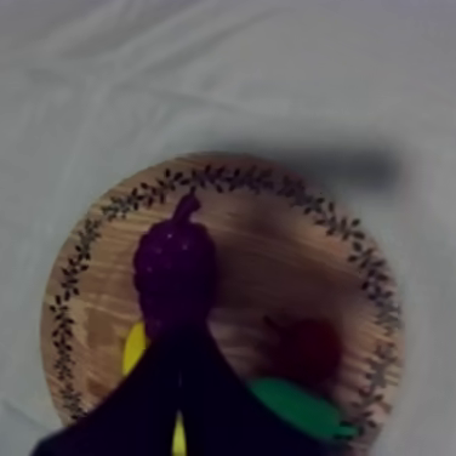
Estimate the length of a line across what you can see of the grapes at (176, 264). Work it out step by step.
True size ≈ 6.7 cm
Opposite edges: (134, 275), (215, 255)
Size in the image = √((215 - 134)² + (275 - 255)²) = 83 px
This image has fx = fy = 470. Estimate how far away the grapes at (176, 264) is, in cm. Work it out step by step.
Distance = focal length · true size / size in the image = 470 · 6.7 / 83 = 37.9 cm
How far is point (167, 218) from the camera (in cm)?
39.4
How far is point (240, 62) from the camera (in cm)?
39.9
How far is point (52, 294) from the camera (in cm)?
41.4
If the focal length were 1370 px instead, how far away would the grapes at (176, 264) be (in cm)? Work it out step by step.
Distance = focal length · true size / size in the image = 1370 · 6.7 / 83 = 110.6 cm
